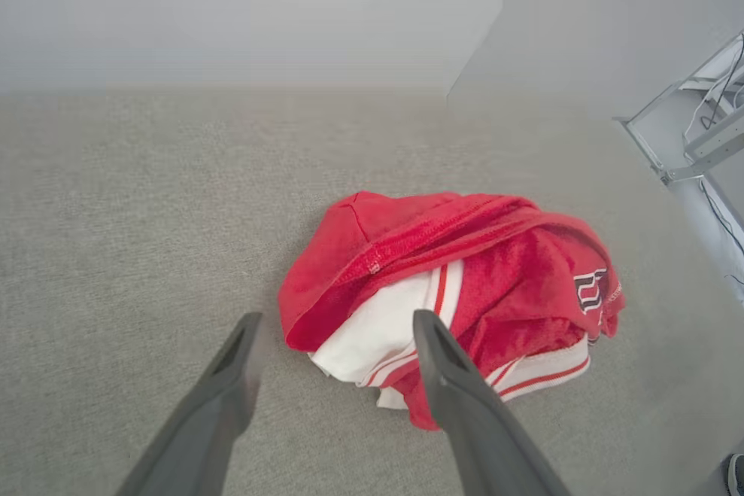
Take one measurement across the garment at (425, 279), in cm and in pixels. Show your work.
Real span ≈ 17.7 cm
Edge pixels: (323, 219), (582, 372)
Span in pixels = √((582 − 323)² + (372 − 219)²) = 301 px
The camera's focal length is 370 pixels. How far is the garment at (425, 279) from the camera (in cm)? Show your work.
Distance from the camera = focal length × real span ÷ span in pixels = 370 × 17.7 ÷ 301 = 21.8 cm
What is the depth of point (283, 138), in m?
0.320
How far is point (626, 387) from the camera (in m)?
0.317
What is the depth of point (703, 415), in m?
0.346
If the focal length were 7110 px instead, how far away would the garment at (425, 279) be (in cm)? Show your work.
Distance from the camera = focal length × real span ÷ span in pixels = 7110 × 17.7 ÷ 301 = 418.1 cm
